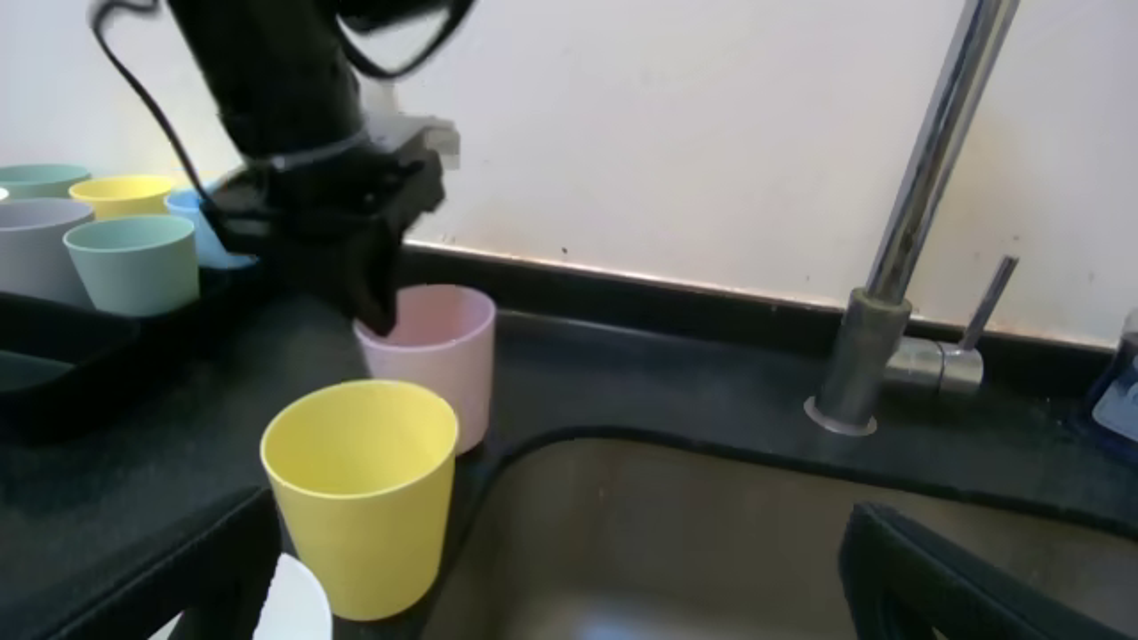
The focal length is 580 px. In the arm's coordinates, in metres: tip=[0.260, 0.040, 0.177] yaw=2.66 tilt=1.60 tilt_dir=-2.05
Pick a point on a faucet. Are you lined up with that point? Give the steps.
Faucet: at (873, 356)
Going straight down, the gripper lands: below the picture
Offset right in the picture: about 0.201 m
Offset up in the picture: about 0.256 m
Picture right, in the arm's axes = (cos(yaw), sin(yaw)) = (cos(2.66), sin(2.66)) = (-0.886, 0.463)
Picture up, in the arm's axes = (-sin(yaw), cos(yaw)) = (-0.463, -0.886)
Move = offset right * picture right + offset up * picture up = 0.201 * (-0.886, 0.463) + 0.256 * (-0.463, -0.886) = (-0.297, -0.134) m
Target = tip + move = (0.260, 0.040) + (-0.297, -0.134) = (-0.037, -0.094) m
Length of the move = sqrt((-0.297)^2 + (-0.134)^2) = 0.326 m
Lined up (within 0.02 m)? 0.326 >= 0.02, so no
